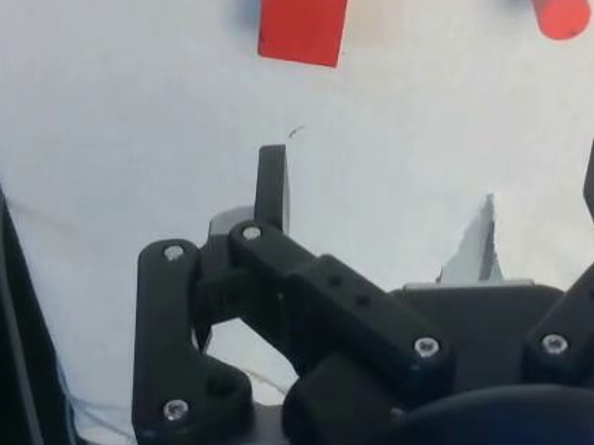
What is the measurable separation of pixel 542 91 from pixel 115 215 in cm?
33.9

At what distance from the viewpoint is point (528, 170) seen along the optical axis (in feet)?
2.073

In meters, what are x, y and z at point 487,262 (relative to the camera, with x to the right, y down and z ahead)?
(0.155, 0.032, 0.692)

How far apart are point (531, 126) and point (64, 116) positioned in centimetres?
33.1

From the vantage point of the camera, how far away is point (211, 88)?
0.605 metres

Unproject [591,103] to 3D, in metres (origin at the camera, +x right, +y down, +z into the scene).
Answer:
(0.202, -0.081, 0.590)

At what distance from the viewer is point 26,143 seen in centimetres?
64.9

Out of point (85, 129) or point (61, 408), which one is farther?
point (61, 408)

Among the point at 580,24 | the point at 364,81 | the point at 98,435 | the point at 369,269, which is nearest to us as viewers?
the point at 580,24

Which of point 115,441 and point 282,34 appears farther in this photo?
point 115,441

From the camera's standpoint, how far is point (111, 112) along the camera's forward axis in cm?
62.5

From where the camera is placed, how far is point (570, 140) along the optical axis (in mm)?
611

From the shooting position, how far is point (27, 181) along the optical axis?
0.674 metres

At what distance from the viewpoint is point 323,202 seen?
0.667m

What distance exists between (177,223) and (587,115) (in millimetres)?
321

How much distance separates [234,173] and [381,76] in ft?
0.451

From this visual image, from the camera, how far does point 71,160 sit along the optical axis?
0.658 meters

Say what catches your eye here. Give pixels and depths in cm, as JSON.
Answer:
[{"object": "red cube", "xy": [304, 20], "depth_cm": 50.7}]
